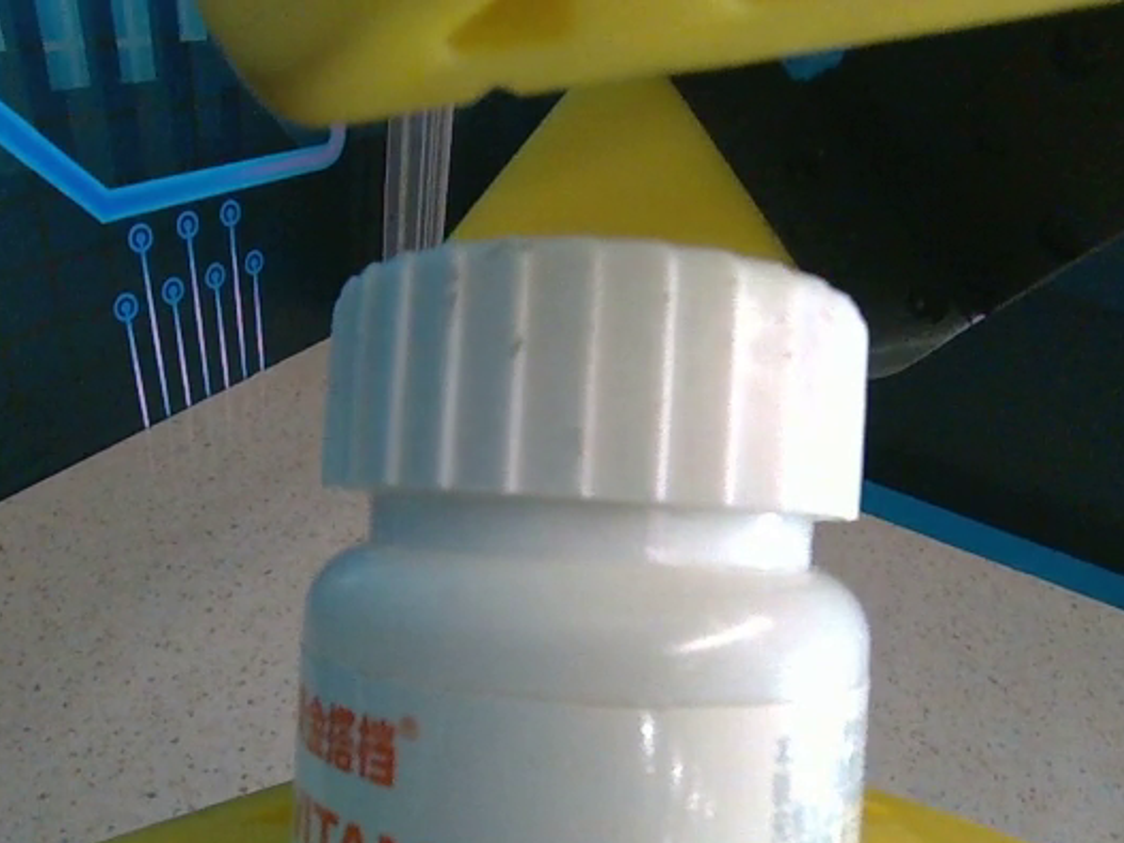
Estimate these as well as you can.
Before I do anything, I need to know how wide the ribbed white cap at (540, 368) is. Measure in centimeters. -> Approx. 1.5 centimeters.
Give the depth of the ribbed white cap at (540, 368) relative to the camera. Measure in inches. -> Approx. 1.8 inches.
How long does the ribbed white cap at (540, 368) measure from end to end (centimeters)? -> Approx. 3.6 centimeters.
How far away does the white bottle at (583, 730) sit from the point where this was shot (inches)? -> Approx. 1.7 inches.
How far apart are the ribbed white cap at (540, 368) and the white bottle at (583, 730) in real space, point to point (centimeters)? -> Approx. 2.0 centimeters.
